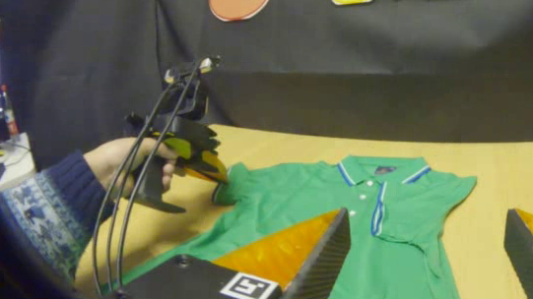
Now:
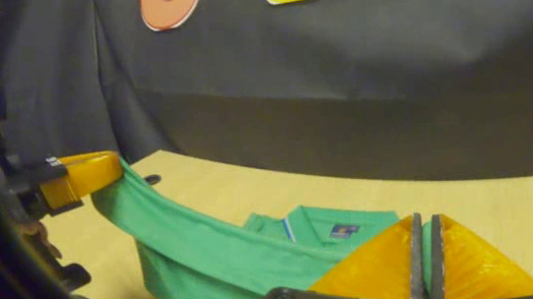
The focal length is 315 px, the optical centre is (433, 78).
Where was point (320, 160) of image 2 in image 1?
[364, 123]
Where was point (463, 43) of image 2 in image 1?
[475, 37]
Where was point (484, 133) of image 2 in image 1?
[488, 102]
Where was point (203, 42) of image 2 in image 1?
[272, 31]
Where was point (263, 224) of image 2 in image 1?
[318, 165]
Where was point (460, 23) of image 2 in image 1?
[474, 23]
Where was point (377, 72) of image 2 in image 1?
[415, 55]
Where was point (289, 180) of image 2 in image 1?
[336, 140]
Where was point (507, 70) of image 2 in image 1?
[505, 56]
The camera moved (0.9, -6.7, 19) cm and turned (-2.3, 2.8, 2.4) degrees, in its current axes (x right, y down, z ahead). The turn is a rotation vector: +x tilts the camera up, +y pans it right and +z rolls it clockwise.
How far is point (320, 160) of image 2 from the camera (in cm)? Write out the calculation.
Same point in image 1: (364, 123)
Lens distortion: too large to triangulate
Depth by eye ~ 51.2 cm
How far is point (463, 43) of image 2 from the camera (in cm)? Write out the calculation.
Same point in image 1: (475, 37)
Lens distortion: too large to triangulate
Depth by eye ~ 41.9 cm
